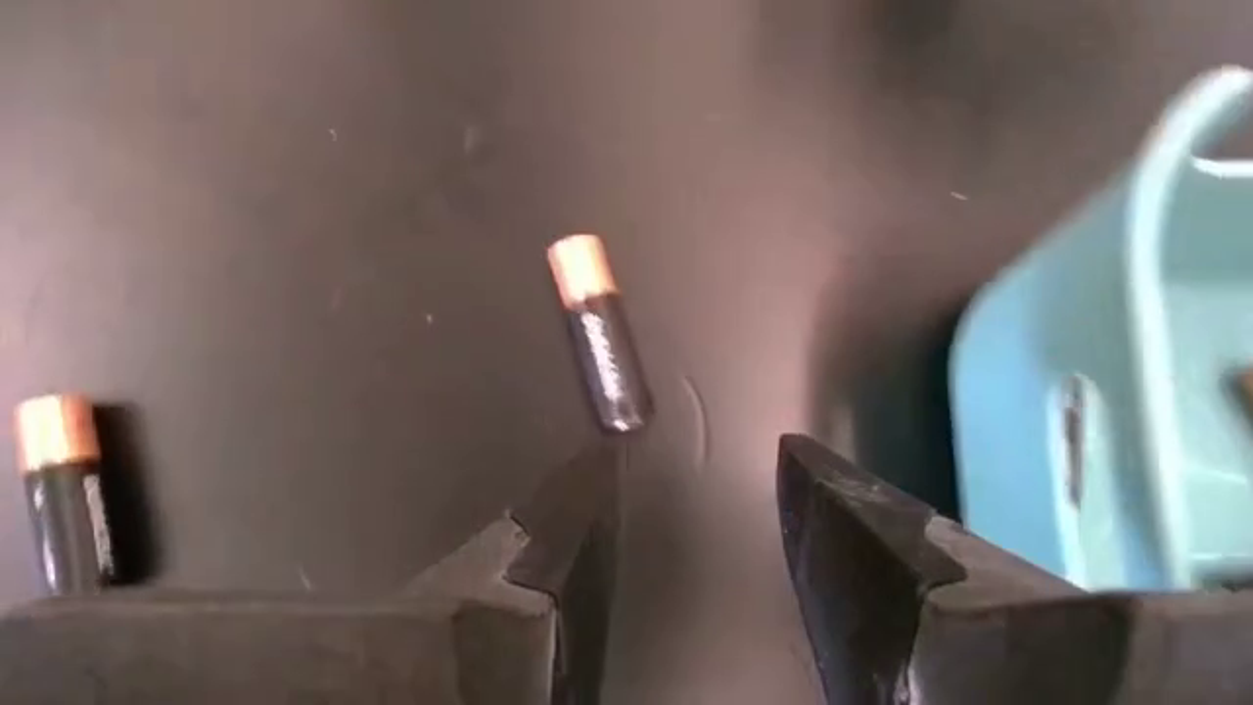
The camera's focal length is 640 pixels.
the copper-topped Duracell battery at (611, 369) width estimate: 1.5 centimetres.
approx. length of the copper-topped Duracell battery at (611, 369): 5.6 centimetres.
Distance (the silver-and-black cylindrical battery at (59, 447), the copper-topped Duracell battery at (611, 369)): 13.9 centimetres.
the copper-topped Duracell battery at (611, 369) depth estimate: 17.4 centimetres.
